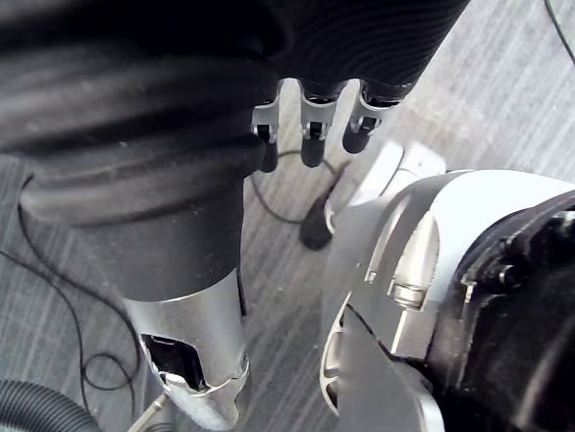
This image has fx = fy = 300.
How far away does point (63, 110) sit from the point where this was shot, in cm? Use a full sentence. Point (63, 110) sits 4.0 cm from the camera.
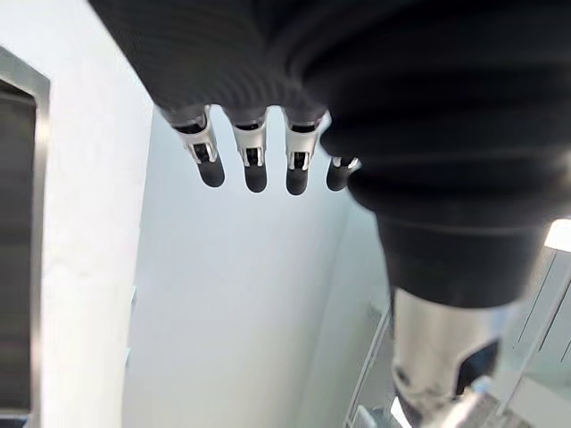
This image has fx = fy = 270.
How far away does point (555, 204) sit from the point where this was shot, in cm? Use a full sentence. Point (555, 204) sits 5.4 cm from the camera.
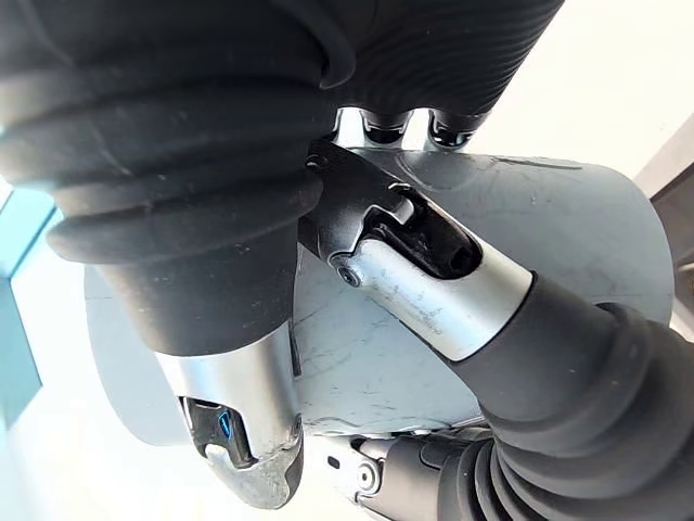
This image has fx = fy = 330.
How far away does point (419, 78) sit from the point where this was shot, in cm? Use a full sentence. Point (419, 78) sits 6.8 cm from the camera.
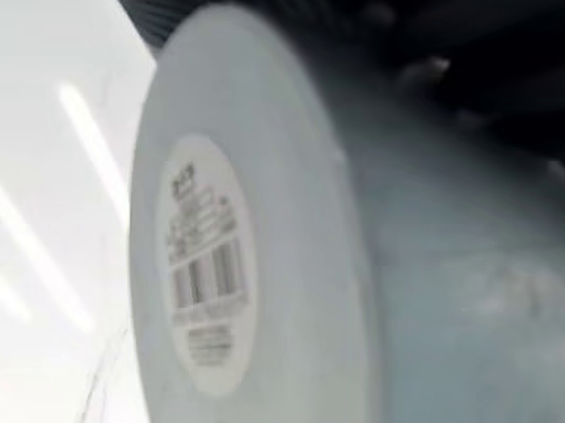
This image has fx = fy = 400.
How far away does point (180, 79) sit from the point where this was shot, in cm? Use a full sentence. Point (180, 79) sits 7.6 cm from the camera.
